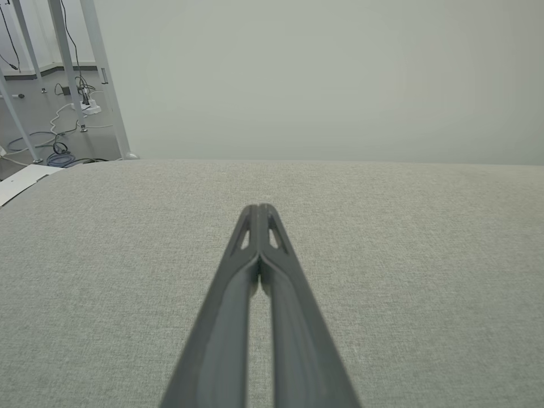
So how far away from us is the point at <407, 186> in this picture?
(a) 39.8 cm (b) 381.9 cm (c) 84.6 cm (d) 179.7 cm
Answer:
(a)
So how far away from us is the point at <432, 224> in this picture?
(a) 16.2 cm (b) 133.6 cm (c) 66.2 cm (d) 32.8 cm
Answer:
(d)
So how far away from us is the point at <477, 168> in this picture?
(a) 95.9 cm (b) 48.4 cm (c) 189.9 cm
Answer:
(b)
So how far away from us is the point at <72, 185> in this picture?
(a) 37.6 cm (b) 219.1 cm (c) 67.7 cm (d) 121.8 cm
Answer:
(a)
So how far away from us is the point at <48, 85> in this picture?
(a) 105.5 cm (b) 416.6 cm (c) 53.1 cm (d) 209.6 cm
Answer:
(d)
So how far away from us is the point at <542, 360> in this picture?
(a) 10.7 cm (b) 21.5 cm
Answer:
(b)
